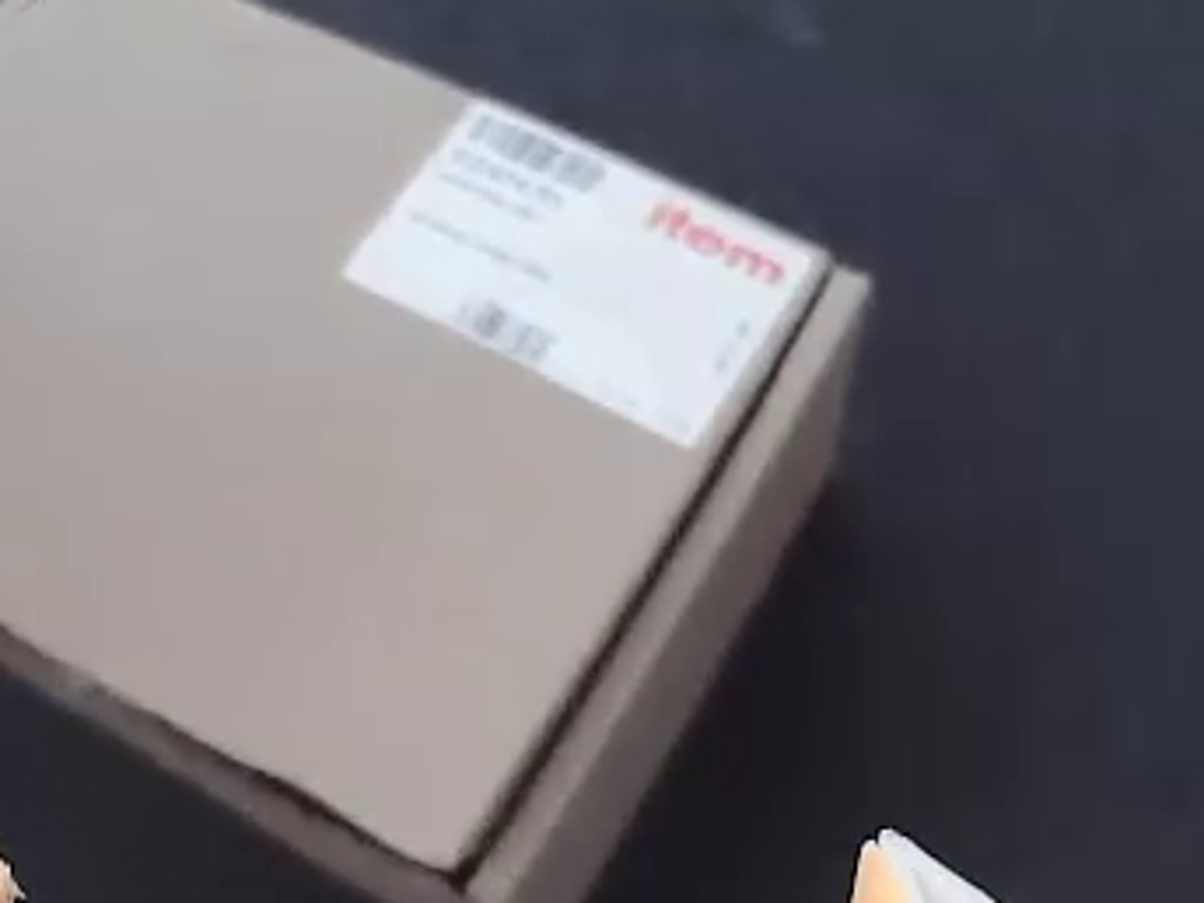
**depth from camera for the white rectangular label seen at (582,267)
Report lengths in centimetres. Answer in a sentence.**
From the lens, the white rectangular label seen at (582,267) is about 32 centimetres away.

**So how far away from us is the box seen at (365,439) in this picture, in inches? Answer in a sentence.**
Measured from the camera, the box seen at (365,439) is 12 inches away.

